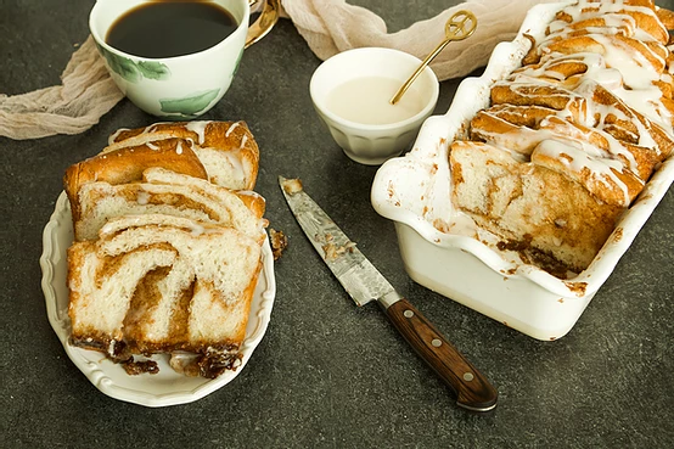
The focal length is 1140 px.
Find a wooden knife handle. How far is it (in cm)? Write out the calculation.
Location: (443, 358)
Edge pixels: (392, 304), (490, 409)
Size in pixels = sqrt((490 - 392)**2 + (409 - 304)**2) = 144 px
Physical size ~ 10.0 cm
Depth = focal length * physical size / size in pixels = 1140 * 10.0 / 144 = 79.2 cm
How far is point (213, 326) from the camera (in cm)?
77.8
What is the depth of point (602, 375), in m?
0.81
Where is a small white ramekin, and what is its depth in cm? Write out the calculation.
Location: (372, 134)
Edge pixels: (350, 50), (394, 156)
Size in pixels = sqrt((394 - 350)**2 + (156 - 50)**2) = 115 px
Physical size ~ 9.4 cm
Depth = focal length * physical size / size in pixels = 1140 * 9.4 / 115 = 93.2 cm
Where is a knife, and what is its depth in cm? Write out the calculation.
Location: (388, 301)
Edge pixels: (279, 177), (490, 408)
Size in pixels = sqrt((490 - 279)**2 + (408 - 177)**2) = 313 px
Physical size ~ 23.0 cm
Depth = focal length * physical size / size in pixels = 1140 * 23.0 / 313 = 83.8 cm
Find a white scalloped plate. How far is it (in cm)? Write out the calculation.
Location: (113, 372)
Edge pixels: (43, 285), (237, 372)
Size in pixels = sqrt((237 - 43)**2 + (372 - 285)**2) = 213 px
Physical size ~ 14.7 cm
Depth = focal length * physical size / size in pixels = 1140 * 14.7 / 213 = 78.7 cm
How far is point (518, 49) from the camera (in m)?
0.92
